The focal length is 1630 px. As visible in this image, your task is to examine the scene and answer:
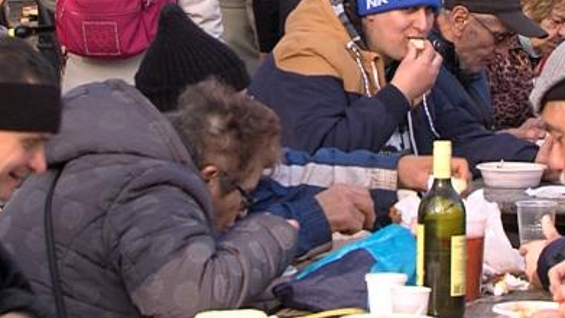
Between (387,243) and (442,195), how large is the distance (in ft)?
1.35

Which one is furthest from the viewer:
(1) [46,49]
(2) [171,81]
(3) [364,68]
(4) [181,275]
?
(1) [46,49]

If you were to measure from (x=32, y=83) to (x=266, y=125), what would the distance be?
879mm

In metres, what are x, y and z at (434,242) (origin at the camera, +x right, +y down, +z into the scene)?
(0.34, 0.19, 3.65)

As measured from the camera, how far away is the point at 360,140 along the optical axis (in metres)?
5.19

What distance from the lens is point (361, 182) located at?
197 inches

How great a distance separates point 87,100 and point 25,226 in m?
0.32

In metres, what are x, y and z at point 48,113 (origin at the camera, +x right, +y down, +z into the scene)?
(-0.45, -0.09, 3.17)

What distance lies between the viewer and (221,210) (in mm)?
3931

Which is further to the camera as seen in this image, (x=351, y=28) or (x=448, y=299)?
(x=351, y=28)

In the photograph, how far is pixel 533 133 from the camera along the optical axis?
6435 mm

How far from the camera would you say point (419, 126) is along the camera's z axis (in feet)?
19.1

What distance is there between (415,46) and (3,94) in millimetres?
2438

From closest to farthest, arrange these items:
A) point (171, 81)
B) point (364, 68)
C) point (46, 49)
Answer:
point (171, 81)
point (364, 68)
point (46, 49)

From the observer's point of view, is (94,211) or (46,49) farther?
(46,49)

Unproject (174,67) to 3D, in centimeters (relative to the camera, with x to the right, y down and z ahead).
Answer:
(-30, -25, 449)

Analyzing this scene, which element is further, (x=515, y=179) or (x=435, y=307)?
(x=515, y=179)

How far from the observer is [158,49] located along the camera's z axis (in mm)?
4547

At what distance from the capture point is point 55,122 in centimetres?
318

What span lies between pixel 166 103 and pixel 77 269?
0.95 m

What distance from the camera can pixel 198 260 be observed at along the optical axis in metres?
3.50

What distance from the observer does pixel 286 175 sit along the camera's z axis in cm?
495

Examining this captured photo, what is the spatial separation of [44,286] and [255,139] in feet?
1.98
